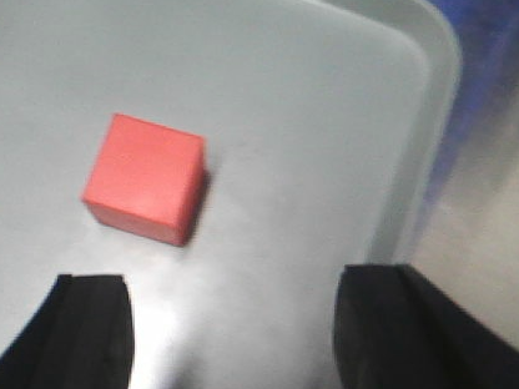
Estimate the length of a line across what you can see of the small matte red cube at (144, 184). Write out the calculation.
Real size ≈ 4.1 cm
Edge pixels: (131, 231), (161, 126)
Apparent size = √((161 − 131)² + (231 − 126)²) = 109 px
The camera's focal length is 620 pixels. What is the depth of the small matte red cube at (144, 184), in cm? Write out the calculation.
Depth = focal length × real size ÷ apparent size = 620 × 4.1 ÷ 109 = 23.3 cm
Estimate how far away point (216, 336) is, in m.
0.230
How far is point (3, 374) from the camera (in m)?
0.084
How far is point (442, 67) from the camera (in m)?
0.268
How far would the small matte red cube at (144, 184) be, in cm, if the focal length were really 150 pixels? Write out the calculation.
Depth = focal length × real size ÷ apparent size = 150 × 4.1 ÷ 109 = 5.6 cm
